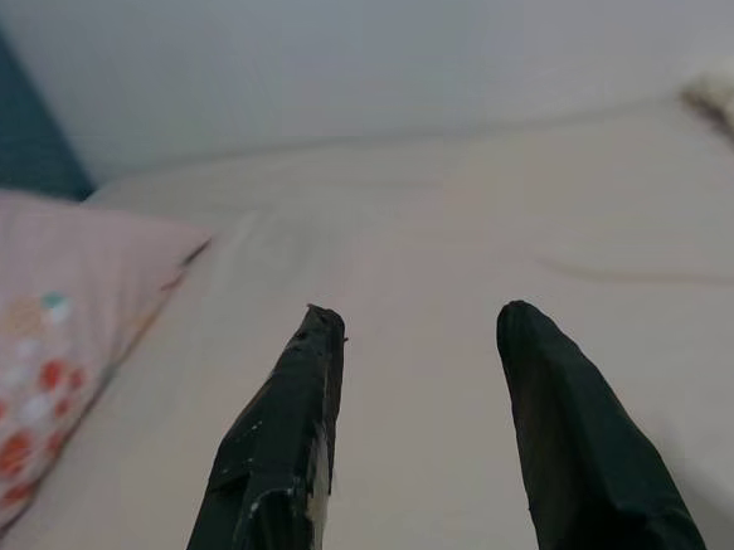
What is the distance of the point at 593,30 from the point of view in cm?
90.4

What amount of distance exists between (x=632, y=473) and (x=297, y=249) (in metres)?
0.765

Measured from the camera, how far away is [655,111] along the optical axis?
37.26 inches

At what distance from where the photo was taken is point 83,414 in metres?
0.630

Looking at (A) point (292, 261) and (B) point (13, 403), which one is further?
(A) point (292, 261)

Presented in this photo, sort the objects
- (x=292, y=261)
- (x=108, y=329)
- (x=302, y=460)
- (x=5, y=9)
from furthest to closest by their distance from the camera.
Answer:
(x=5, y=9) → (x=292, y=261) → (x=108, y=329) → (x=302, y=460)

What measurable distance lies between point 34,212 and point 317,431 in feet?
2.748

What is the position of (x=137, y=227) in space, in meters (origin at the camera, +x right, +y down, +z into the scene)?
(-0.353, -0.074, 0.796)

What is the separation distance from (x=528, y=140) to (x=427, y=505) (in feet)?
2.301

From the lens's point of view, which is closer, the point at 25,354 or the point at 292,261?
the point at 25,354

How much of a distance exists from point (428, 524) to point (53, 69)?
1.046m

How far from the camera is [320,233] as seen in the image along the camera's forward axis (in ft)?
2.728

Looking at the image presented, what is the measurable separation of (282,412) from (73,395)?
2.099 feet

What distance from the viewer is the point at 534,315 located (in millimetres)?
93

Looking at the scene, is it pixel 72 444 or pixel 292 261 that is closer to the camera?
pixel 72 444

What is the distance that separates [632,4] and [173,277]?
89.0 centimetres

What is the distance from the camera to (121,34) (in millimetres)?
944

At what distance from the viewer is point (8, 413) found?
1.774ft

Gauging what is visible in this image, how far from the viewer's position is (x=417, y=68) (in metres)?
0.954

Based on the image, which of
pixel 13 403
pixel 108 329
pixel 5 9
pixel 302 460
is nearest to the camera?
pixel 302 460

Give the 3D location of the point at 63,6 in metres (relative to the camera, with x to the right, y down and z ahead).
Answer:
(-0.542, -0.479, 0.921)

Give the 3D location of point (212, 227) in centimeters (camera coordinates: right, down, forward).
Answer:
(-26.8, -8.3, 89.8)

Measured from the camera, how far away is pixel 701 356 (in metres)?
0.525
